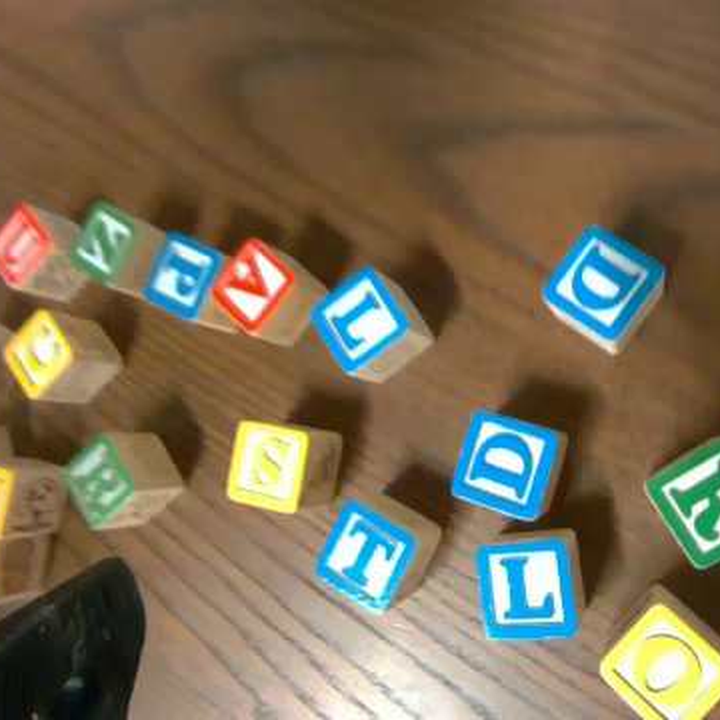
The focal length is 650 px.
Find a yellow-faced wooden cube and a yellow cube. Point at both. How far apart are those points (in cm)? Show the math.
Yellow-faced wooden cube: at (283, 477), depth ≈ 24.1 cm
Yellow cube: at (11, 491), depth ≈ 28.0 cm
Difference across the image ≈ 13.0 cm
Depth difference = 28.0 - 24.1 = 3.9 cm
Total distance = √(difference across the image² + depth difference²) = √(13.0² + 3.9²) = 13.6 cm
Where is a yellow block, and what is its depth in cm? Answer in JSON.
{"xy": [39, 351], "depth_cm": 28.4}
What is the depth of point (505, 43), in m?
0.272
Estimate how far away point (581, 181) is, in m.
0.254
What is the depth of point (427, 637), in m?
0.247
